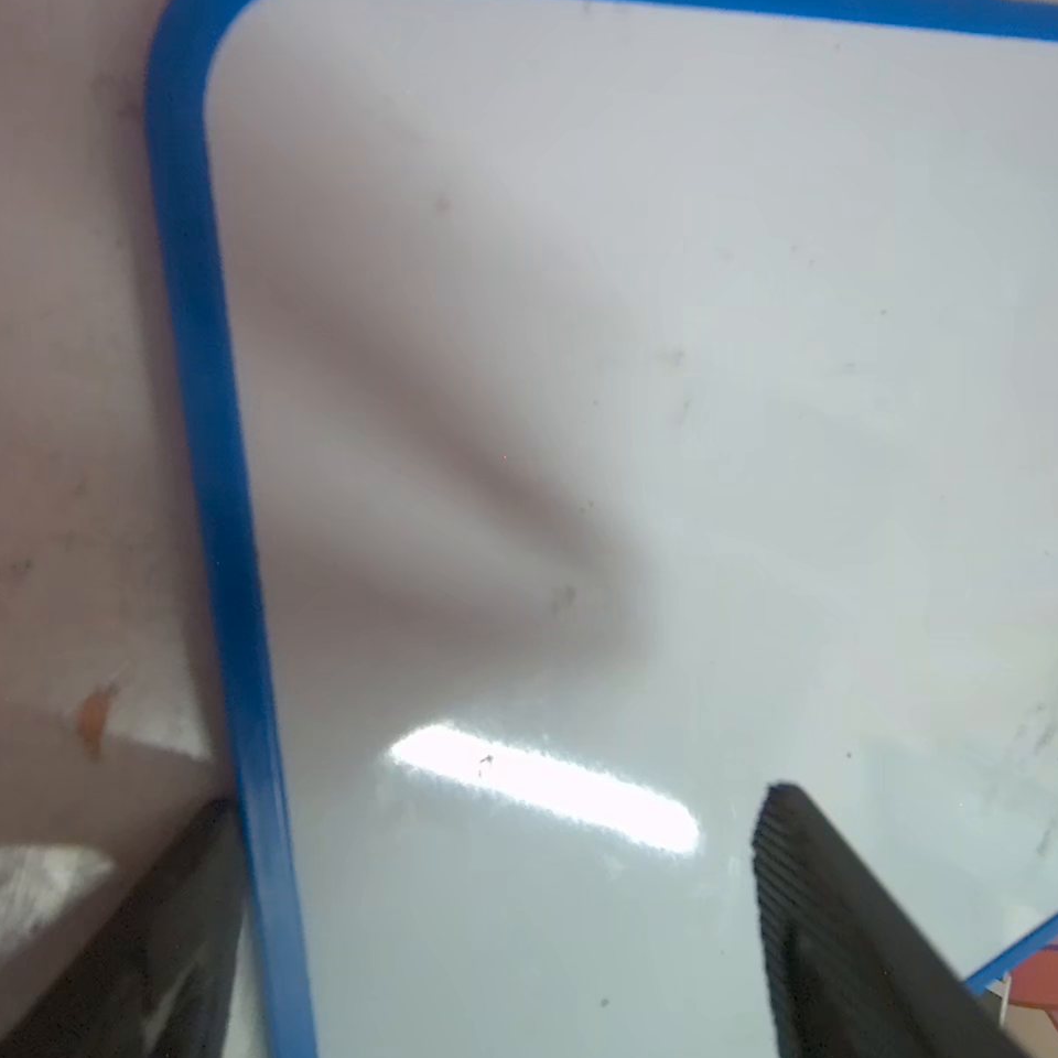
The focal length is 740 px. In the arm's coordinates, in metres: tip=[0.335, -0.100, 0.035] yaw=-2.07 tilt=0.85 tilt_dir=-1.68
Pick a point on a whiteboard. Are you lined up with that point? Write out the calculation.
Whiteboard: pixel (754, 331)
Going straight down, the gripper lands at: (414, 801)
Error right in the picture ≈ 0.046 m
Error up in the picture ≈ 0.060 m
Picture right, in the arm's axes = (cos(yaw), sin(yaw)) = (cos(-2.07), sin(-2.07)) = (-0.479, -0.878)
Picture up, in the arm's axes = (-sin(yaw), cos(yaw)) = (0.878, -0.479)
Move = error right × picture right + error up × picture up = 0.046 × (-0.479, -0.878) + 0.060 × (0.878, -0.479) = (0.031, -0.069) m
Goal = tip + move = (0.335, -0.100) + (0.031, -0.069) = (0.366, -0.169) m
Distance to move = √(0.031² + (-0.069)²) = 0.076 m
Lined up (within 0.02 m)? 0.076 ≥ 0.02, so no
